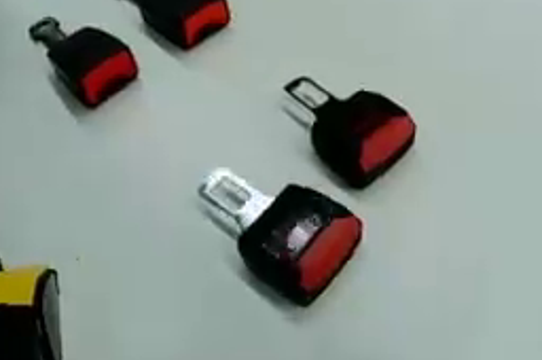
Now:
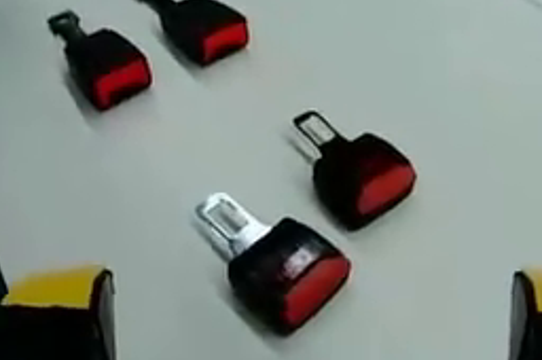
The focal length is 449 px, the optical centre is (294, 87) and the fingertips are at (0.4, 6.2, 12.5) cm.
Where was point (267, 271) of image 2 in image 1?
[278, 241]
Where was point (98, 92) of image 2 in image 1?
[86, 90]
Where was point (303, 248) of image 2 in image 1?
[312, 213]
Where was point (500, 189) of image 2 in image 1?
[503, 130]
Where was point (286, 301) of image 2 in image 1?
[301, 270]
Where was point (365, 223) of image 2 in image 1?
[370, 180]
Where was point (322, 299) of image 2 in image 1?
[338, 263]
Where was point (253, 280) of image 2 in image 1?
[265, 252]
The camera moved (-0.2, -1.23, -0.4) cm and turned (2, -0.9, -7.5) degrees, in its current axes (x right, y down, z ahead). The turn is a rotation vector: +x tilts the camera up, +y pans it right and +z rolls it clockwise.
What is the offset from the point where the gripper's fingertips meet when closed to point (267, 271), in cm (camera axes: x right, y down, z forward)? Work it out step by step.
Same point in image 1: (278, 241)
Lens distortion: too large to triangulate
Estimated depth ≈ 21.0 cm
Right of the camera ≈ -1.3 cm
Down from the camera ≈ 9.1 cm
Offset = (right, down, depth) - fingertips = (-1.3, 9.1, 21.0) - (0.4, 6.2, 12.5) = (-1.7, 2.9, 8.5) cm
If I closed now, would that point be between the fingertips? no
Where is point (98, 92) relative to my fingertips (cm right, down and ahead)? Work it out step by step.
Same point in image 1: (86, 90)
Lens distortion: too large to triangulate
Estimated depth ≈ 30.6 cm
Right of the camera ≈ -14.3 cm
Down from the camera ≈ 0.3 cm
Offset = (right, down, depth) - fingertips = (-14.3, 0.3, 30.6) - (0.4, 6.2, 12.5) = (-14.7, -5.9, 18.1) cm
If I closed now, would that point be between the fingertips? no
